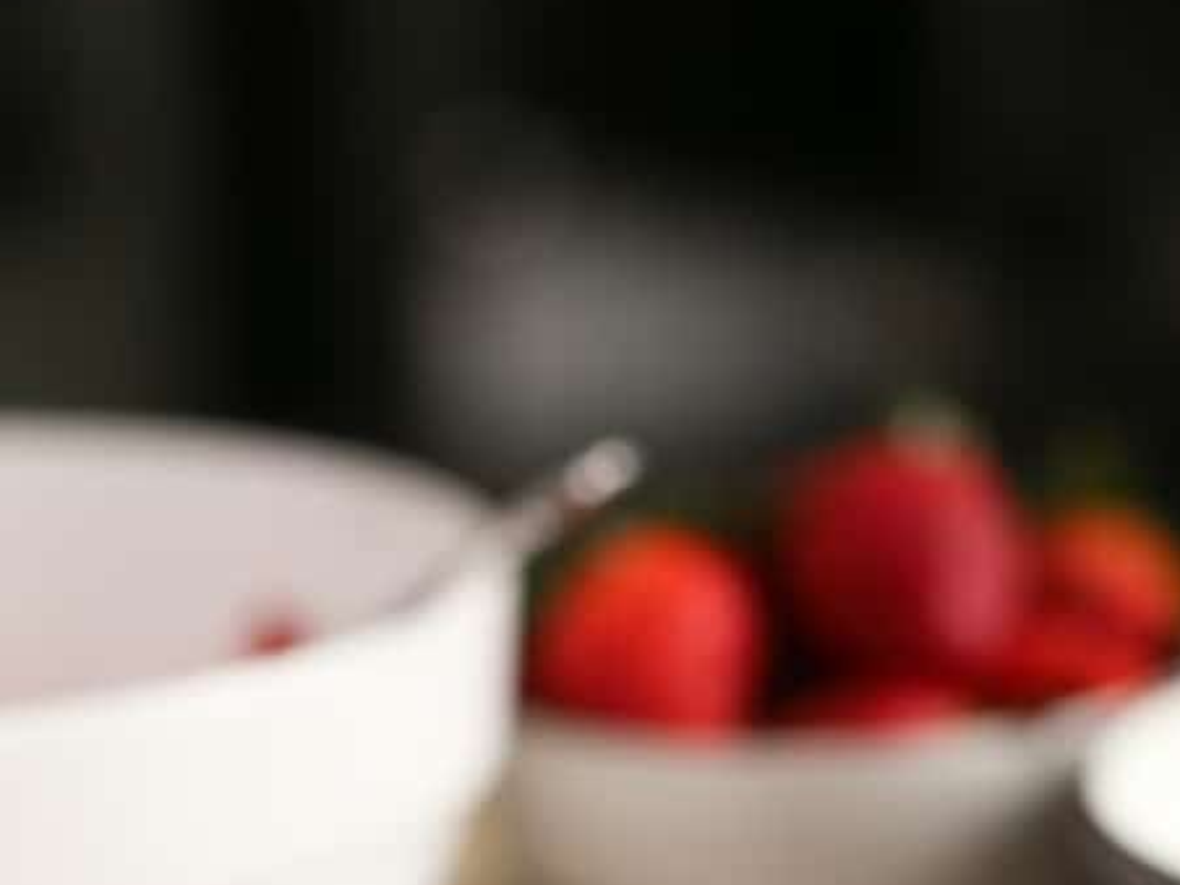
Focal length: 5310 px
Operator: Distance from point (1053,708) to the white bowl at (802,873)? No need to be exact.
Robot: approx. 2 inches
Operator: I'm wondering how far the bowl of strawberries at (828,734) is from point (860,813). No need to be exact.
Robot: approx. 1 inch
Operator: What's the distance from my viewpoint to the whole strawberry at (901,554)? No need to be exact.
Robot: approx. 36 inches
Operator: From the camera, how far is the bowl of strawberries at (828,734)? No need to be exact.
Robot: approx. 35 inches
